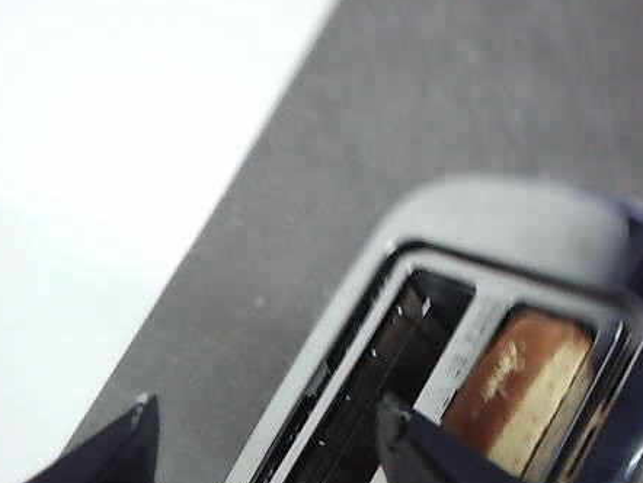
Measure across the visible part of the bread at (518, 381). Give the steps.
Real size ≈ 3.7 cm
Edge pixels: (482, 358), (559, 408)
Size in pixels = √((559 − 482)² + (408 − 358)²) = 92 px
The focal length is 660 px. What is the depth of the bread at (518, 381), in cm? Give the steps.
Distance from the camera = focal length × real size ÷ size in pixels = 660 × 3.7 ÷ 92 = 26.5 cm
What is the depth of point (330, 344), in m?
0.328
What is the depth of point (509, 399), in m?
0.268
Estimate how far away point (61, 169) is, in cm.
59.4
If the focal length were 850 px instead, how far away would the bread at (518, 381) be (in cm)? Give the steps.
Distance from the camera = focal length × real size ÷ size in pixels = 850 × 3.7 ÷ 92 = 34.2 cm
